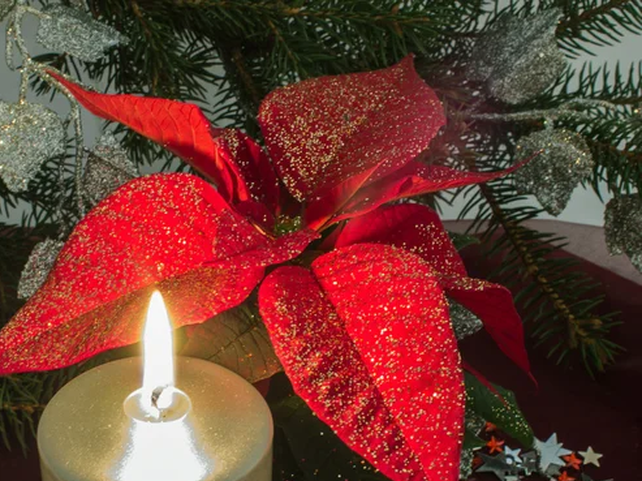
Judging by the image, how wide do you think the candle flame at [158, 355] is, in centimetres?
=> 0.8 centimetres
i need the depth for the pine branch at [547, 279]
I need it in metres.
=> 0.542 metres
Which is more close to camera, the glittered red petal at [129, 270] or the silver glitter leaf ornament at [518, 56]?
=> the glittered red petal
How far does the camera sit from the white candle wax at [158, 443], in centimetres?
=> 36.0 centimetres
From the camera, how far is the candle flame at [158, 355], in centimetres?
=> 36.7 centimetres
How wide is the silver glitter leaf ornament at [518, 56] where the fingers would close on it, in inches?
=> 1.3 inches
